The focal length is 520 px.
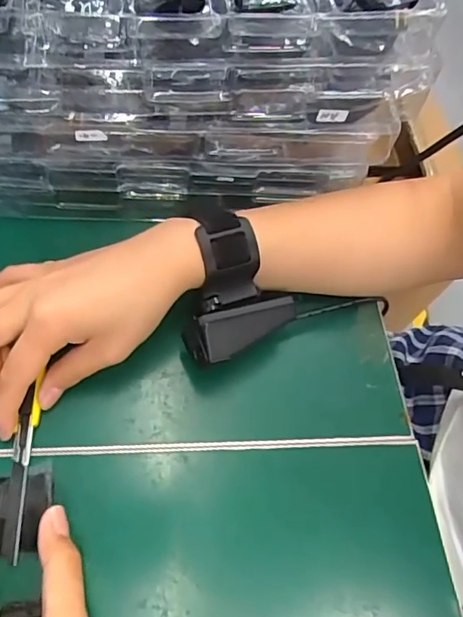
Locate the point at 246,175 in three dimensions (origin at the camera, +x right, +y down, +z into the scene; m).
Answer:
(0.009, -0.092, 0.356)

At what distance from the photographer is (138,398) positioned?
12.86 inches

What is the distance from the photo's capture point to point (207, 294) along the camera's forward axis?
312 mm

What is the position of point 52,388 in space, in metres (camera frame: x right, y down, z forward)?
(-0.109, 0.048, 0.303)

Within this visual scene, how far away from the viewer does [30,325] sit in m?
0.266

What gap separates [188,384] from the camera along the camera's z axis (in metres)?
0.338

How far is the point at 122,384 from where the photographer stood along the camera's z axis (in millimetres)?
328

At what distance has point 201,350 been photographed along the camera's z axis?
310mm

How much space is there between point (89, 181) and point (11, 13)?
0.389 ft

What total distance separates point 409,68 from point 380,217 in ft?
0.290

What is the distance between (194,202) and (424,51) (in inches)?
6.66

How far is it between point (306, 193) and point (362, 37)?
10.7 cm

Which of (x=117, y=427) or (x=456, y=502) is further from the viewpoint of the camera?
(x=456, y=502)

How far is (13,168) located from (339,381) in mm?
263

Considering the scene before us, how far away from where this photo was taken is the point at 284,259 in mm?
332

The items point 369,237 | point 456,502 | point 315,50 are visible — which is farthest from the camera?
point 456,502

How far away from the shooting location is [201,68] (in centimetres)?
29.0

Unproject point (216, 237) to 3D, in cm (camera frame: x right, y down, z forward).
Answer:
(-1.0, -4.2, 29.7)

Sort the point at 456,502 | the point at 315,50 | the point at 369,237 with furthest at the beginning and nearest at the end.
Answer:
the point at 456,502
the point at 369,237
the point at 315,50

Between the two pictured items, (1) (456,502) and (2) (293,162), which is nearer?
(2) (293,162)

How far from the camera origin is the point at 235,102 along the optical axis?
30.9cm

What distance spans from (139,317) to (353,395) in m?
0.153
